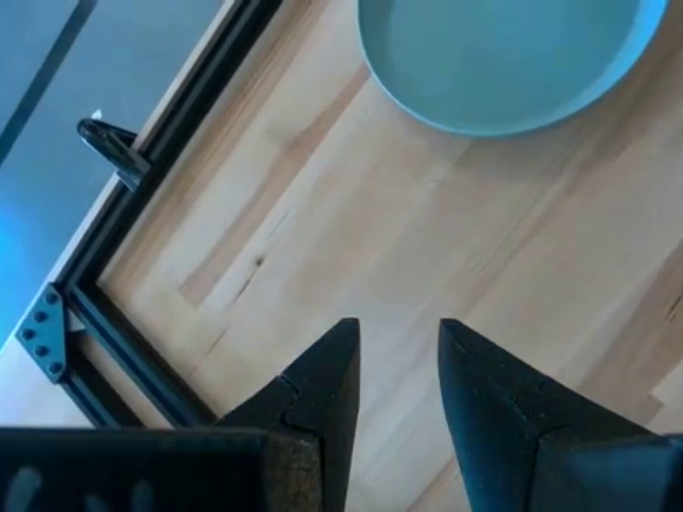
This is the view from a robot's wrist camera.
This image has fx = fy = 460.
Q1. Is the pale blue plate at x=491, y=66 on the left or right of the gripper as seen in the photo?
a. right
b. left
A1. a

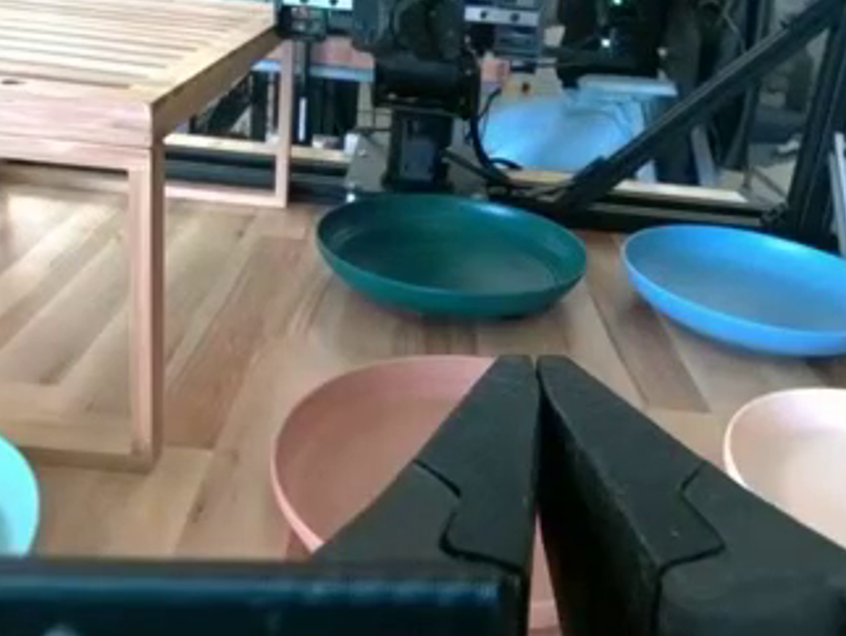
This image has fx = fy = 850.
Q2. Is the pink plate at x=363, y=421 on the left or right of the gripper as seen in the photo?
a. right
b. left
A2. b

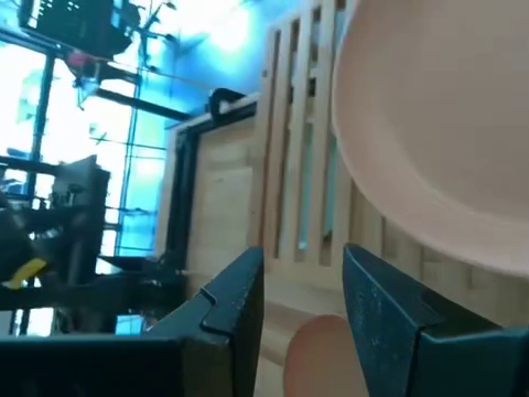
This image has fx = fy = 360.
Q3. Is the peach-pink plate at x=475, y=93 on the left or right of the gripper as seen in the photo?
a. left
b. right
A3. b

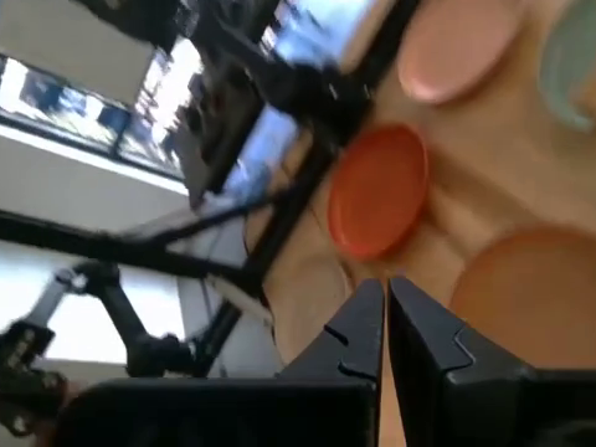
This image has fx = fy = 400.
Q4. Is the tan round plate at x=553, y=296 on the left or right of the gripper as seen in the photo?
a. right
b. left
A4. a

